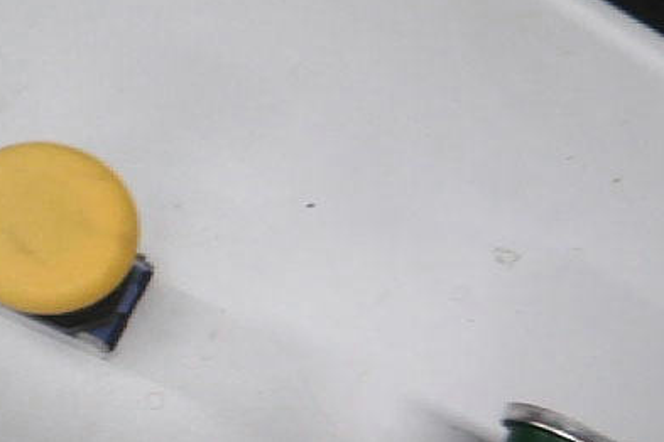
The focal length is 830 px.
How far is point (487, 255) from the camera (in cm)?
29.0
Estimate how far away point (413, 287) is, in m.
0.28
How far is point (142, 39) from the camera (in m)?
0.27
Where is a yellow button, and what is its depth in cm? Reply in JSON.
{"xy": [41, 220], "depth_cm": 17.8}
